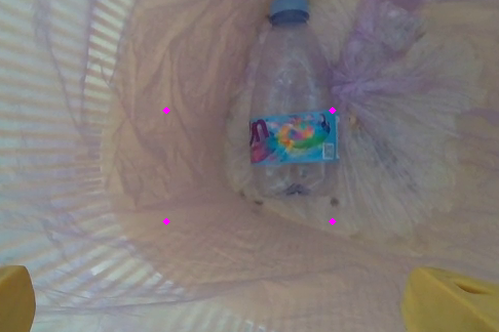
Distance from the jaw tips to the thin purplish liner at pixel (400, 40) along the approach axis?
Around 0.278 m
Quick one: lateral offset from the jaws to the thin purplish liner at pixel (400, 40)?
0.155 m right
